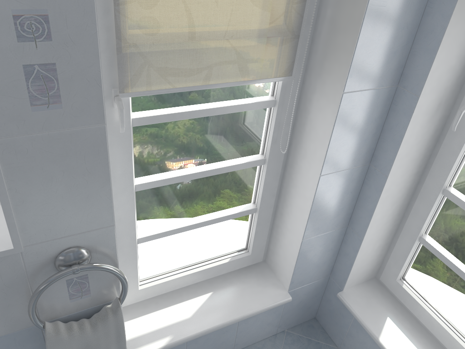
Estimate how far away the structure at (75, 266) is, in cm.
122.7
